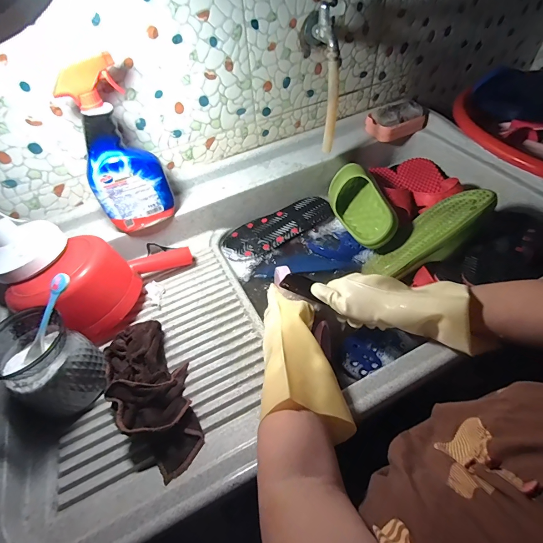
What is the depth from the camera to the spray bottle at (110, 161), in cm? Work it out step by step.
Opposite edges: (73, 63), (149, 227)
Real size parallel to the image plane ≈ 29.9 cm
Apparent size = √((149 − 73)² + (227 − 63)²) = 181 px
Focal length ≈ 320 px
Depth = focal length × real size ÷ apparent size = 320 × 29.9 ÷ 181 = 52.9 cm
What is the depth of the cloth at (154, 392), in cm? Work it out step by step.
Opposite edges: (113, 339), (195, 457)
Real size parallel to the image plane ≈ 19.3 cm
Apparent size = √((195 − 113)² + (457 − 339)²) = 144 px
Depth = focal length × real size ÷ apparent size = 320 × 19.3 ÷ 144 = 42.9 cm
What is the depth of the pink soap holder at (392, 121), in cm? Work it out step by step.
Opposite edges: (366, 131), (427, 111)
Real size parallel to the image plane ≈ 15.0 cm
Apparent size = √((427 − 366)² + (131 − 111)²) = 64 px
Depth = focal length × real size ÷ apparent size = 320 × 15.0 ÷ 64 = 75.0 cm
